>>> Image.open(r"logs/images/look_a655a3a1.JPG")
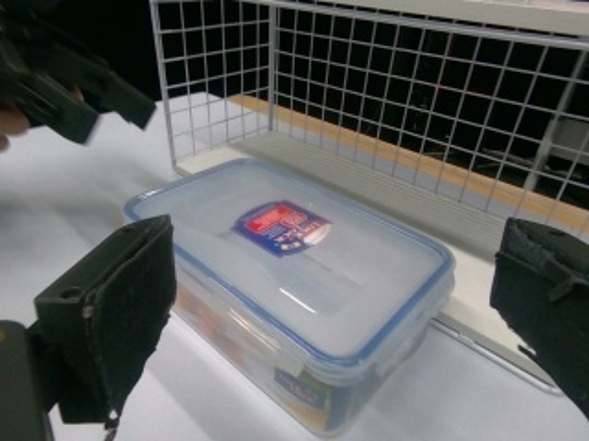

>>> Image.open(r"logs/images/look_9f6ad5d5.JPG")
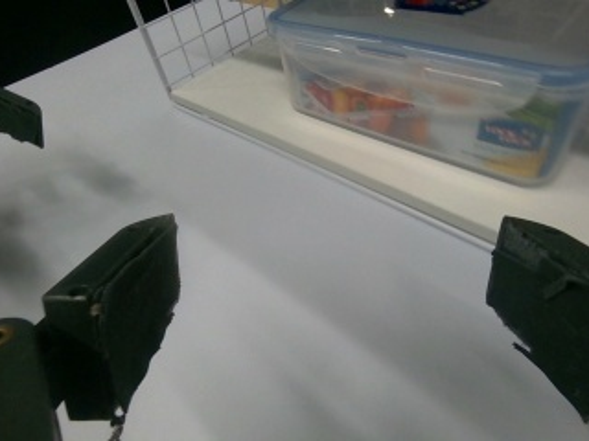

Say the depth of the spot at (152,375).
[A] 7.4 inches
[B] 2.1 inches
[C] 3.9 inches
[A]
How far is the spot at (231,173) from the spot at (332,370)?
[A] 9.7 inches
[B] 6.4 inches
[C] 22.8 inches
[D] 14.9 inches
[B]
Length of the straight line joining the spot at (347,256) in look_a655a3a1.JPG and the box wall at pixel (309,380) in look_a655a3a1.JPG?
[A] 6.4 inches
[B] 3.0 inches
[B]
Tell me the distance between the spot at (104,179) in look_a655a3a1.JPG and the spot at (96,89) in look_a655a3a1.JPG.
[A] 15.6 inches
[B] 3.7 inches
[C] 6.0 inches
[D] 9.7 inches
[C]
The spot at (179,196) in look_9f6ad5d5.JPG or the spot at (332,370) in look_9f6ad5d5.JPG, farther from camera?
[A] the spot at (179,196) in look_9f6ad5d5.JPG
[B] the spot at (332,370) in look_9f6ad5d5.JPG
[A]
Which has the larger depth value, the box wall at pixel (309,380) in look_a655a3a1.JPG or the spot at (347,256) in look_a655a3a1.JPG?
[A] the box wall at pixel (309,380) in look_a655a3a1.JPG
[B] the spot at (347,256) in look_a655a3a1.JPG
[B]
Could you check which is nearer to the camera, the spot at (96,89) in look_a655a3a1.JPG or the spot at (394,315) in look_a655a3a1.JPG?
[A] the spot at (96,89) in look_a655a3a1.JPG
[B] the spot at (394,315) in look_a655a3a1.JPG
[B]
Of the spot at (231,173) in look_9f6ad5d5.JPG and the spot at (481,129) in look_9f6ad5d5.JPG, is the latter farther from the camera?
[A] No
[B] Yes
[A]
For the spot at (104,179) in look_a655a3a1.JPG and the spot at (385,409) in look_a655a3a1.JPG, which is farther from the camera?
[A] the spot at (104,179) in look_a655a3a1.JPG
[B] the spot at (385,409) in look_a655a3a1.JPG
[A]
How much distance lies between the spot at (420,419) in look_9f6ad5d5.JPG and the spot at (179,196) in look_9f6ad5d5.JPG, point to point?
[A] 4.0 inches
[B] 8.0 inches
[B]
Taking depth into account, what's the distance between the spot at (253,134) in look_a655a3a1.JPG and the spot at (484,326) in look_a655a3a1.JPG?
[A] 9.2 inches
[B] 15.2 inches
[B]
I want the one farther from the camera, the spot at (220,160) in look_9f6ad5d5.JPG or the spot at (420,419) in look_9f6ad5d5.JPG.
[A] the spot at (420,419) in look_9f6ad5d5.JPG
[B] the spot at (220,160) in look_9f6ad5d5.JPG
[B]
